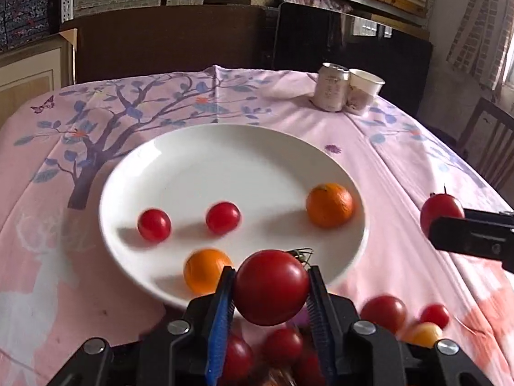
gripper opening for the red tomato (mm):
29
more distant of the drink can / the wooden chair:
wooden chair
camera proximity the paper cup vs the white plate:
white plate
